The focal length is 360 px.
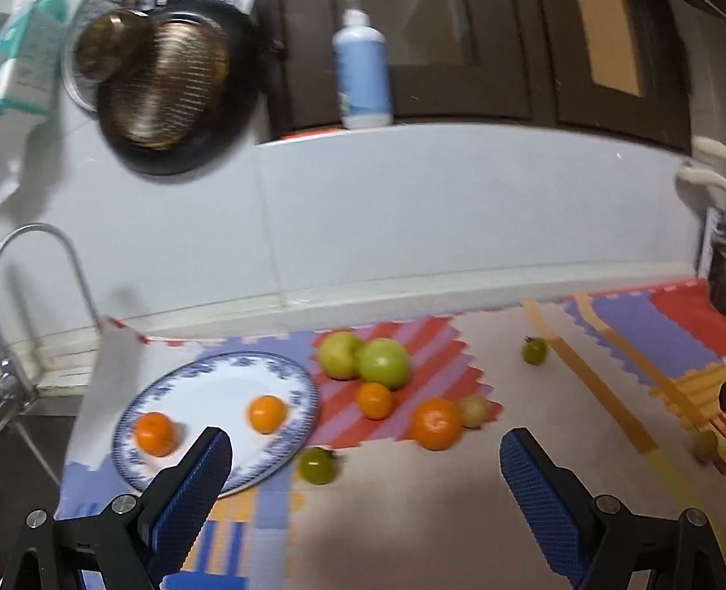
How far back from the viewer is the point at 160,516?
58 mm

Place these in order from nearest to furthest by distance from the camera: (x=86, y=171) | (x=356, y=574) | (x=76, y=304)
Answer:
(x=356, y=574) → (x=86, y=171) → (x=76, y=304)

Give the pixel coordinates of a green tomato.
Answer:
(318, 465)

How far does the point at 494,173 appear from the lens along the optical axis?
396mm

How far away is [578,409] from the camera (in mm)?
269

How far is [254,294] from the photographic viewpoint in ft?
1.46

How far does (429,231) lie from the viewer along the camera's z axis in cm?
42.3

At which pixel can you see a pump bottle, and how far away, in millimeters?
(363, 67), 350 millimeters

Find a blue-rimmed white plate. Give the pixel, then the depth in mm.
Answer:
(208, 386), 365 mm

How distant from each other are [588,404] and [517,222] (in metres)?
0.24

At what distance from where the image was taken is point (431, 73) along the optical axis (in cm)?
40.8

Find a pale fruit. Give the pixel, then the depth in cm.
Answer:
[472, 410], 26.4 cm

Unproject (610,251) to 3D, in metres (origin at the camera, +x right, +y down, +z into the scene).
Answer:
(0.370, -0.075, 0.438)

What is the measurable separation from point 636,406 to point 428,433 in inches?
8.47

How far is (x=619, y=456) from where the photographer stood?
20.8 centimetres

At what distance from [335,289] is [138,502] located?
0.39 meters

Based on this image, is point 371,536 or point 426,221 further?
point 426,221

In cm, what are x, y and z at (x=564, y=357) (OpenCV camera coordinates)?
(22.6, 6.5, 34.7)

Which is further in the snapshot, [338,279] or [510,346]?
[338,279]

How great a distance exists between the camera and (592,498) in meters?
0.06

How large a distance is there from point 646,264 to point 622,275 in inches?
2.84
